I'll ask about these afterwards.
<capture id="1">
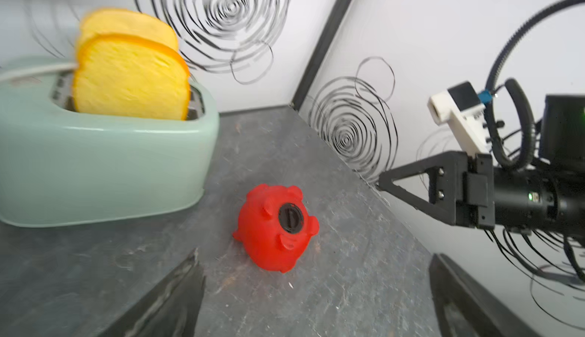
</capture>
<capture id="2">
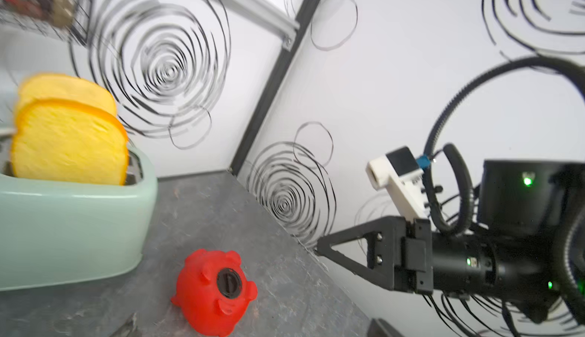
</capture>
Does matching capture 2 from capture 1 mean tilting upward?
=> Yes.
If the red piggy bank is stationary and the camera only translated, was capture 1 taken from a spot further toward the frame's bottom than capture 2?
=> Yes.
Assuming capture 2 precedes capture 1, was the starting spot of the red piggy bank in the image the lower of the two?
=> Yes.
